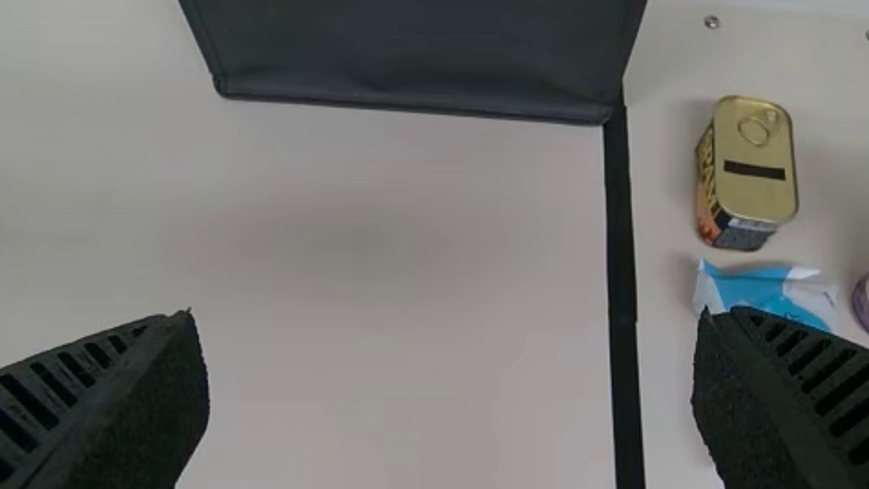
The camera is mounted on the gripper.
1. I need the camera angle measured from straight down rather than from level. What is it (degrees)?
28 degrees.
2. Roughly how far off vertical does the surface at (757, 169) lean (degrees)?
89 degrees.
